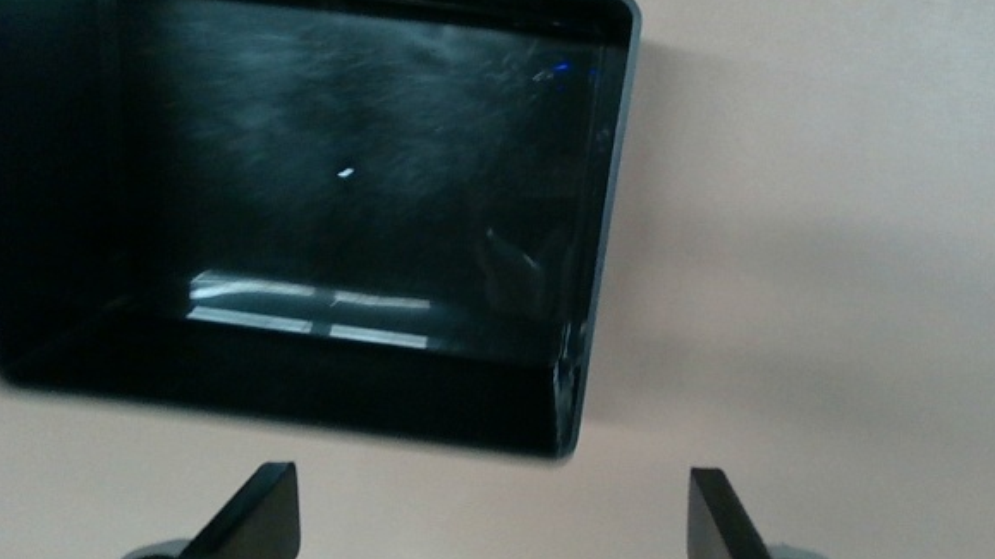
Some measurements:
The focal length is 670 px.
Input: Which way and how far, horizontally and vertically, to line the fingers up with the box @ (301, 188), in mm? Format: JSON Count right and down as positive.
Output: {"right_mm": -141, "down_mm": -63}
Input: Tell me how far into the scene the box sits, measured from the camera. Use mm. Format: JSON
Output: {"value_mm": 424}
